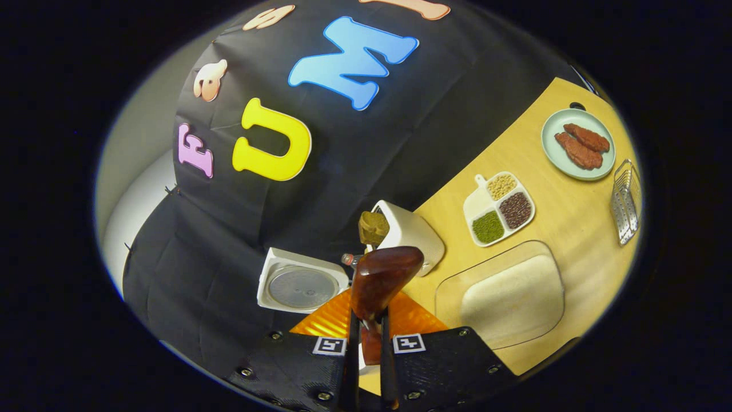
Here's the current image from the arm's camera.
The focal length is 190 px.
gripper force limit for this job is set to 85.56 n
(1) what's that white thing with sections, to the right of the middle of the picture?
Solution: it's a small divided dish with green, dark and pale yellow bits in its three sections.
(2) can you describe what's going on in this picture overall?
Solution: a gripper is holding something dark reddish-brown and shiny over a light wood table with food on it and a black cloth beside it. there's a plate, a divided dish, a clear tray with something pale in it and a white container around the table. big colorful letters are stuck on the black cloth.
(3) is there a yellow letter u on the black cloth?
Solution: yes, there is
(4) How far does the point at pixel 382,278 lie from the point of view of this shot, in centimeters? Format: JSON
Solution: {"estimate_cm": 7.6}
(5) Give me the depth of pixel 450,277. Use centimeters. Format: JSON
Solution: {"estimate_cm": 38.0}
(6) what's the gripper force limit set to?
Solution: 85.56 n
